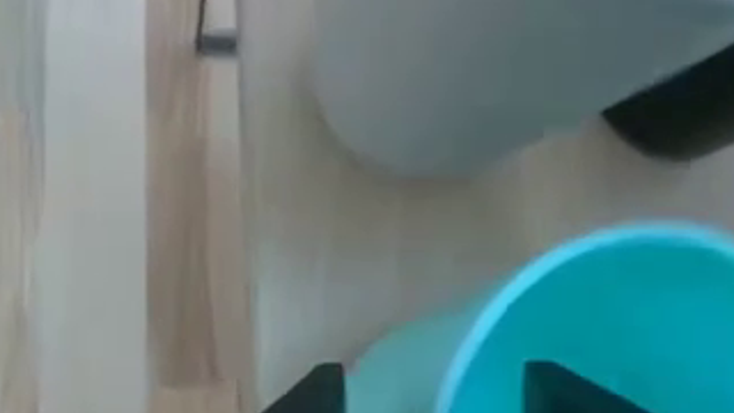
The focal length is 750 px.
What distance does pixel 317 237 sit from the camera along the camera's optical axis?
7.93 inches

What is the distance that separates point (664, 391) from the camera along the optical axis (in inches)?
5.81

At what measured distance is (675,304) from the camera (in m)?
0.137

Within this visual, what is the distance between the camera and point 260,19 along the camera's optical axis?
21.5cm

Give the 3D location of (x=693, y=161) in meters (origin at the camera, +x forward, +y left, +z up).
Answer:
(0.243, -0.106, 0.014)

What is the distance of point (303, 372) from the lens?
0.623ft

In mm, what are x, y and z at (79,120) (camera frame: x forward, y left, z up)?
(343, 131, 39)

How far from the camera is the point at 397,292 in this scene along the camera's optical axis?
20.3 cm

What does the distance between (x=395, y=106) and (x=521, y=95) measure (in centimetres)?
3.6

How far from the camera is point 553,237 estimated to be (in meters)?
0.222

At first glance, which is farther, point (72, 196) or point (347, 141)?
point (72, 196)

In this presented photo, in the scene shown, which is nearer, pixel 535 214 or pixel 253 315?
pixel 253 315

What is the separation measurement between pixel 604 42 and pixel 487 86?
1.11 inches

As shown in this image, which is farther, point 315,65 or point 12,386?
point 12,386

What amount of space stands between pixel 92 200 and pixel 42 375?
79mm

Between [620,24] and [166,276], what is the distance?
0.265m

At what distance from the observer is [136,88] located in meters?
0.354

